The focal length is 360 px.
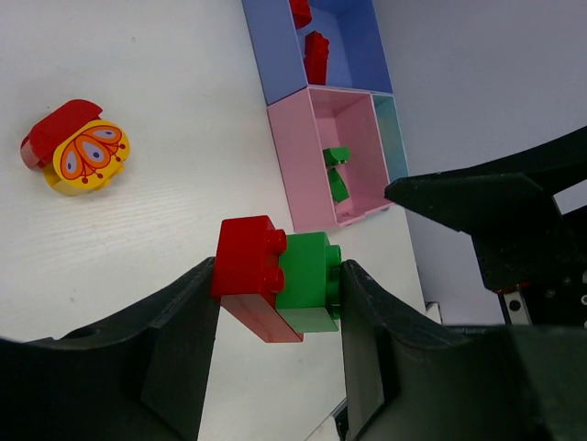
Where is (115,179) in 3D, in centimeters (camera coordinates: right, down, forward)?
(-15.2, -4.0, 31.0)

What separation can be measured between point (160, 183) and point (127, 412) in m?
0.297

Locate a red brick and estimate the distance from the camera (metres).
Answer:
(246, 259), 0.126 metres

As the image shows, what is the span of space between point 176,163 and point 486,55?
558 mm

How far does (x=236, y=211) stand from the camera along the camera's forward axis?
0.403m

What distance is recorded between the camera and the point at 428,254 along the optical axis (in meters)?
0.749

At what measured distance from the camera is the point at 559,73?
0.548m

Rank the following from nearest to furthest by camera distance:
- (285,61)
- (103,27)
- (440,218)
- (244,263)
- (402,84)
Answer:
(244,263), (440,218), (103,27), (285,61), (402,84)

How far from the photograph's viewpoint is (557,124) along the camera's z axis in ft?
1.853

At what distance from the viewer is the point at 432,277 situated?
75.5 cm

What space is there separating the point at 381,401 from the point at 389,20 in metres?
0.774

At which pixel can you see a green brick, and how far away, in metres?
[309,276], 0.134 metres

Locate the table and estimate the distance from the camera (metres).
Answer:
(138, 55), 0.339 metres

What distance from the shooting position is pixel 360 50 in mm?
584

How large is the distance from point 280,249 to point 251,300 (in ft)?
0.073

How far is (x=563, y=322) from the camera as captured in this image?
0.183 m

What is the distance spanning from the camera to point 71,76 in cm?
29.3

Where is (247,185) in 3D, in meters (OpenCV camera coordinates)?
(-0.050, -0.048, 0.419)

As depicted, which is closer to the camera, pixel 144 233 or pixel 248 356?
pixel 144 233

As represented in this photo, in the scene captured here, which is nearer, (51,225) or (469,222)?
(469,222)
